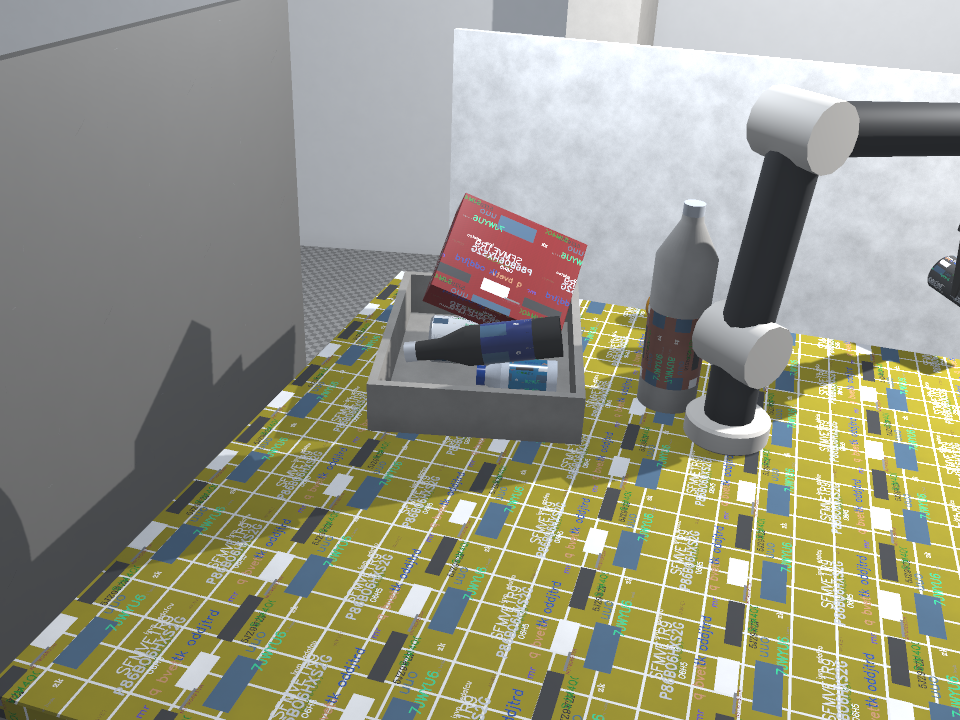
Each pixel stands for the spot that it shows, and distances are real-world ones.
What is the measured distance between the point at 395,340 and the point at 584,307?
1.342ft

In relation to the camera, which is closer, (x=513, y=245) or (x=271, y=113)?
(x=513, y=245)

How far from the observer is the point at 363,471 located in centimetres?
127.8

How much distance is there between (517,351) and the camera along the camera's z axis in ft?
4.577

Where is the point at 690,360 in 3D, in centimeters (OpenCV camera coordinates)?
(30.4, 0.1, 140.1)

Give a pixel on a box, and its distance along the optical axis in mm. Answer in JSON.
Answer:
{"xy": [503, 267], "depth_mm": 1475}

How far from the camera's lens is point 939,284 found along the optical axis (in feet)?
5.262

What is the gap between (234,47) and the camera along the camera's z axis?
5.160 feet

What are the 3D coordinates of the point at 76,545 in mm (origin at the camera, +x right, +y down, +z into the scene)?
(-580, 266, 1395)

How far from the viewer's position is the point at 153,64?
137.6 centimetres

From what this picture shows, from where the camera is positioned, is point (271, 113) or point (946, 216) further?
point (946, 216)

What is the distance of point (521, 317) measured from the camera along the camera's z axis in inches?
57.15

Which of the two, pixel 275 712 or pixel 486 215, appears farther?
pixel 486 215

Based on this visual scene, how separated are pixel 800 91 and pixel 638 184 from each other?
0.810m

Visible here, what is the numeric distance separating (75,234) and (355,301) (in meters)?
2.384

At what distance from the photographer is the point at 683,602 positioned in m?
1.079

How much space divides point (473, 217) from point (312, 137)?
8.525ft

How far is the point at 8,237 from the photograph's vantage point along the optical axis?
1.163m
